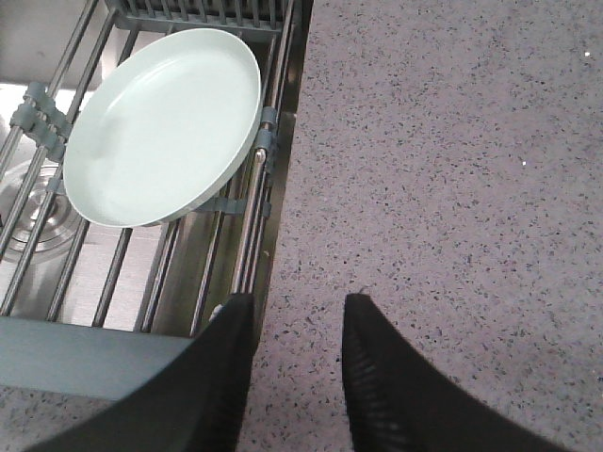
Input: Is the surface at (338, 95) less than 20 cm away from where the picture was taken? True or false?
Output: False.
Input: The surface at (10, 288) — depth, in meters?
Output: 0.331 m.
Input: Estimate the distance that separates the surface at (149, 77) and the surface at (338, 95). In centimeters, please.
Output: 17.7 cm.
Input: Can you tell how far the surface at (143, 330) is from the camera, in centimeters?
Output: 33.0 cm.
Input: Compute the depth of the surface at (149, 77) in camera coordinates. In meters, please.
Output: 0.413 m.
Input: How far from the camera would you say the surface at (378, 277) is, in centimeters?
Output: 29.1 cm.
